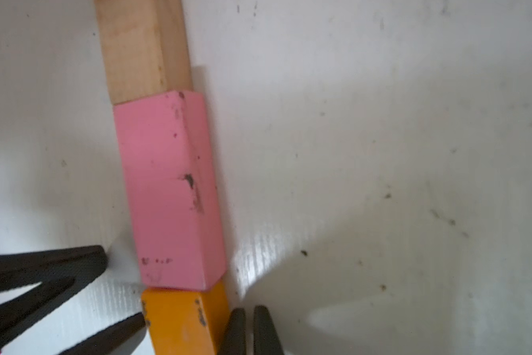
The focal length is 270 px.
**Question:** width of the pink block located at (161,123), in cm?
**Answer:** I'd say 3.0 centimetres.

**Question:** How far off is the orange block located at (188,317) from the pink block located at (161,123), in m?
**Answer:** It comes to 0.059 metres.

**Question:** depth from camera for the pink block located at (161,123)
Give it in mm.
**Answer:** Its depth is about 84 millimetres.

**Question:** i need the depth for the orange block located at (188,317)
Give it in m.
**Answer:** I'd estimate 0.087 metres.

